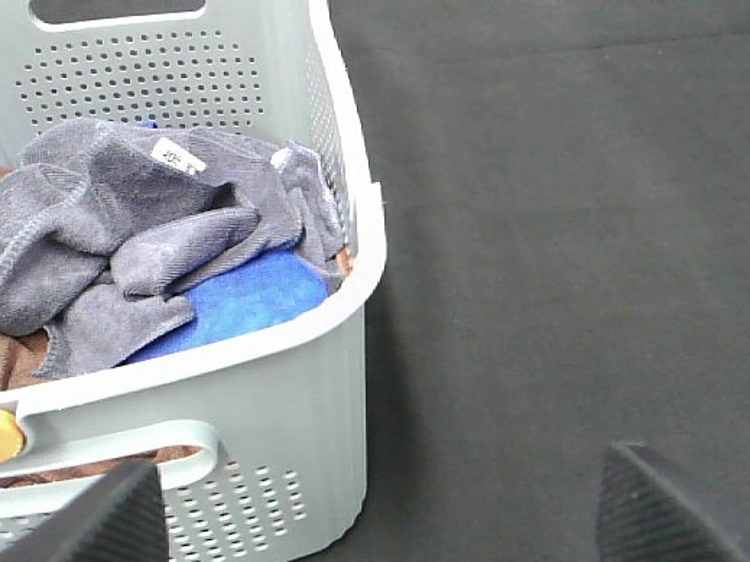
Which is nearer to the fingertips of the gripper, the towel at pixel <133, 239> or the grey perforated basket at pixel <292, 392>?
the grey perforated basket
